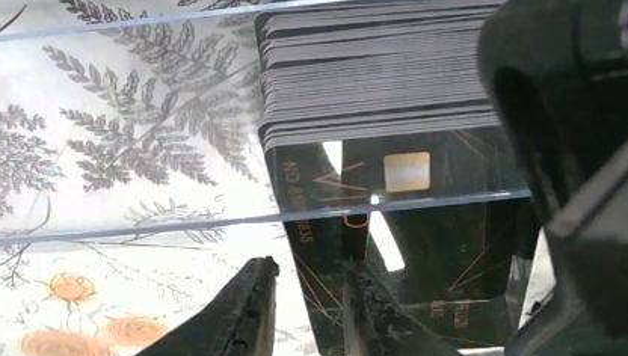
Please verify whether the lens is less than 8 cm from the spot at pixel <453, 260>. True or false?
false

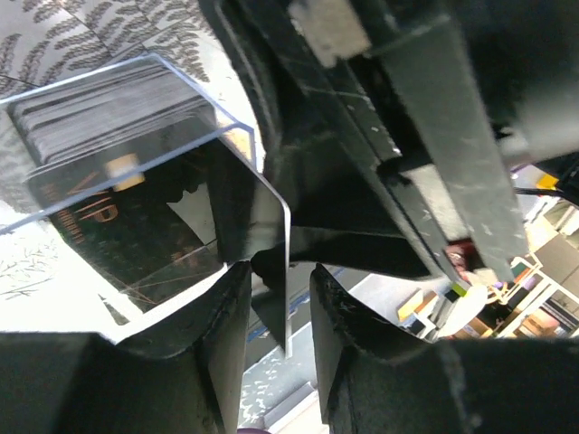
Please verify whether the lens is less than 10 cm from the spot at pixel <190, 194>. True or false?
false

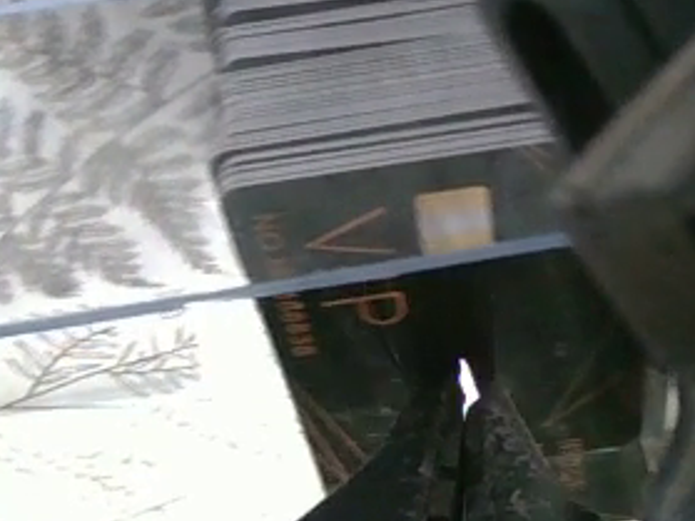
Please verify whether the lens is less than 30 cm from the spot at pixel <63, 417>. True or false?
true

